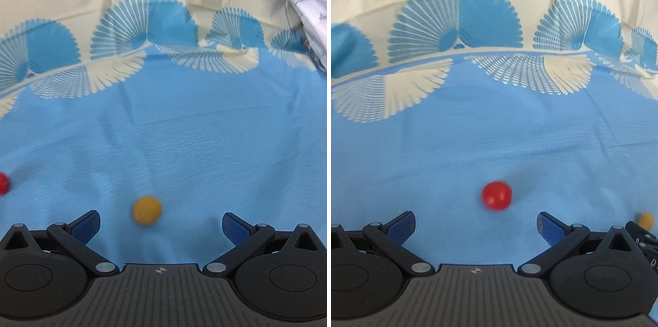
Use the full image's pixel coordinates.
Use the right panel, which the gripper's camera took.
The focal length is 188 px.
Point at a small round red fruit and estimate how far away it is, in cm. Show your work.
Pixel: (496, 195)
Edges: (481, 196), (512, 196)
Apparent size = 512 - 481 = 31 px
Real size ≈ 3.1 cm
Distance = focal length · real size / apparent size = 188 · 3.1 / 31 = 18.8 cm
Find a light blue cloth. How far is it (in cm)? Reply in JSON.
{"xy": [457, 140], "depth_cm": 23.4}
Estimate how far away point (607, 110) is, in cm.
25.1
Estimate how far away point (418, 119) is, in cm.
25.5
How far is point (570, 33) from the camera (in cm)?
29.9
